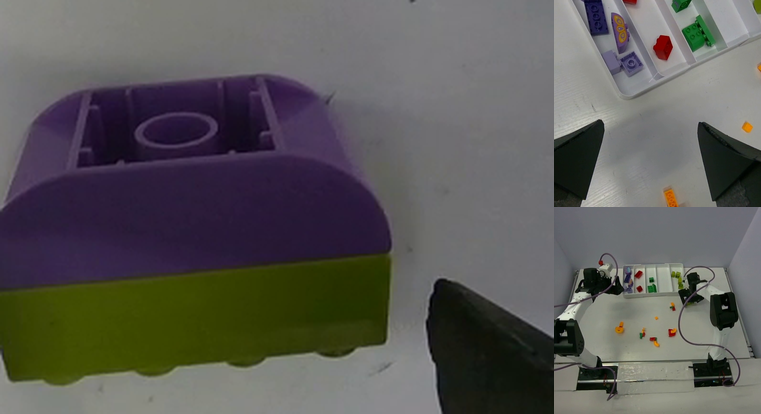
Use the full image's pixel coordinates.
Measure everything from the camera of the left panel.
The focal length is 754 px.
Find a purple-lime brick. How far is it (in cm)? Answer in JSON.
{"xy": [184, 248], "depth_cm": 11.3}
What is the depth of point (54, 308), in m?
0.117
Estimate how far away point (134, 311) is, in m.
0.118
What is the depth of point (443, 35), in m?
0.134
